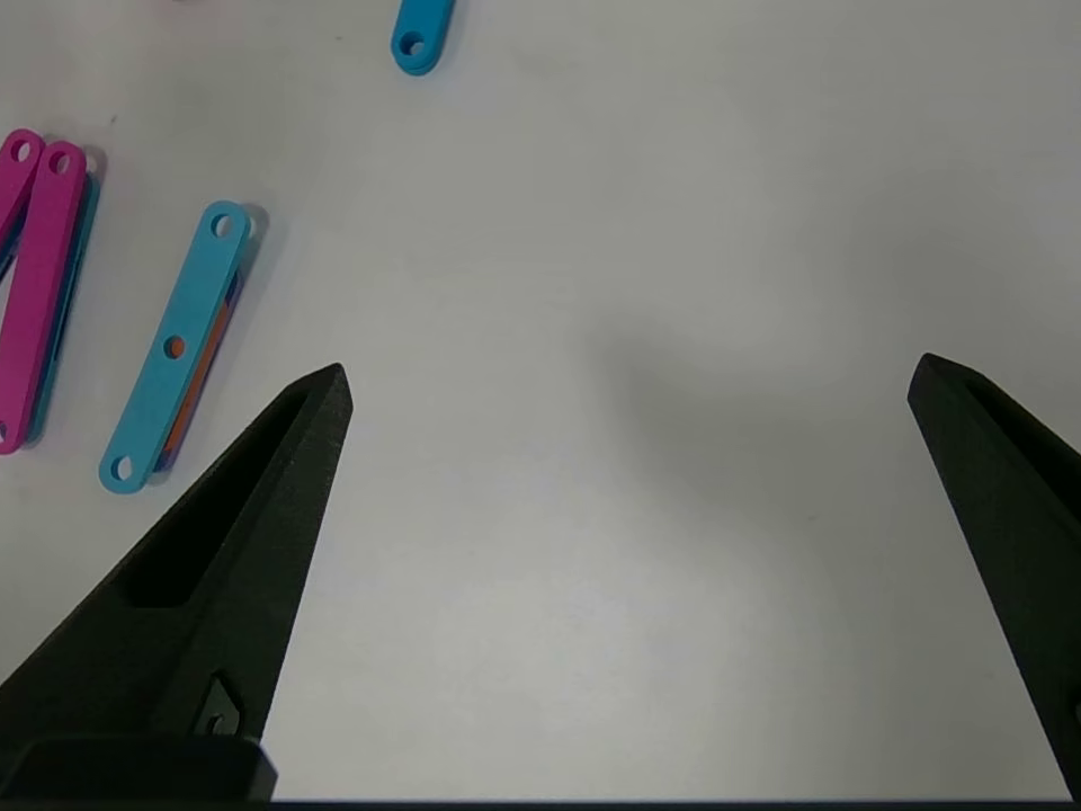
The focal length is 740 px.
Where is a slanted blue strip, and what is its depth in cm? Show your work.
Position in the image: (215, 251)
Edges: (117, 492), (235, 204)
Size in the image = √((235 − 117)² + (492 − 204)²) = 311 px
Real size ≈ 11.7 cm
Distance from the camera = focal length × real size ÷ size in the image = 740 × 11.7 ÷ 311 = 27.8 cm
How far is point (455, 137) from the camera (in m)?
0.278
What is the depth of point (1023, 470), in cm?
9.1
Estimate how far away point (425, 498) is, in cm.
26.6
